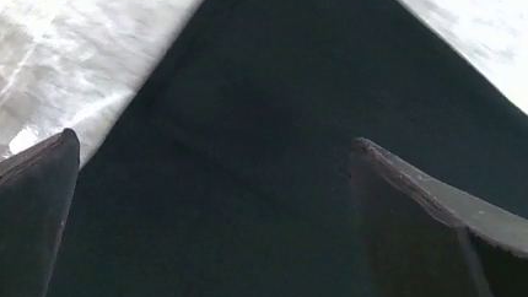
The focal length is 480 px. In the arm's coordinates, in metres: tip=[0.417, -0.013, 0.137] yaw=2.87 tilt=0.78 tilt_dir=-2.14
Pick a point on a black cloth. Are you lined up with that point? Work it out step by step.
Black cloth: pixel (210, 264)
Going straight down, the gripper lands at: (160, 90)
Gap right in the image: about 0.030 m
Gap up in the image: about -0.109 m
Image right, in the arm's axes = (cos(yaw), sin(yaw)) = (cos(2.87), sin(2.87)) = (-0.963, 0.268)
Image up, in the arm's axes = (-sin(yaw), cos(yaw)) = (-0.268, -0.963)
Move = gap right * image right + gap up * image up = 0.030 * (-0.963, 0.268) + (-0.109) * (-0.268, -0.963) = (0.000, 0.113) m
Goal = tip + move = (0.417, -0.013) + (0.000, 0.113) = (0.417, 0.100) m
Length of the move = sqrt(0.000^2 + 0.113^2) = 0.113 m
Lined up (within 0.02 m)? 0.113 >= 0.02, so no
